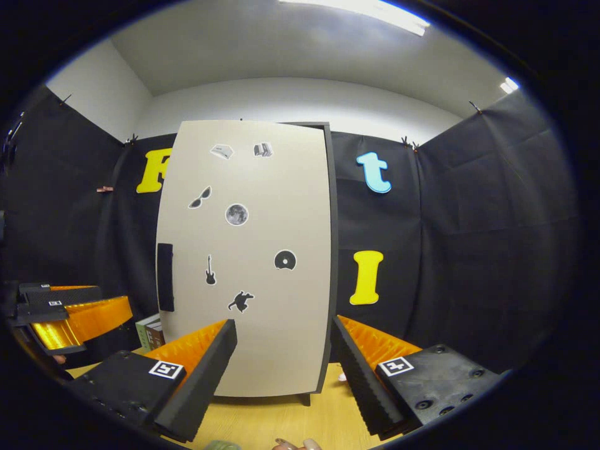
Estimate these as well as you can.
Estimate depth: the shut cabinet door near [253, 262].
378 millimetres.
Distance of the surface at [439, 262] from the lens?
848 millimetres.
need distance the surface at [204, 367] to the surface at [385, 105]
1768 millimetres.
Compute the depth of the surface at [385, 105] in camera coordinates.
1206 millimetres.
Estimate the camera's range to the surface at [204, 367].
68 millimetres.
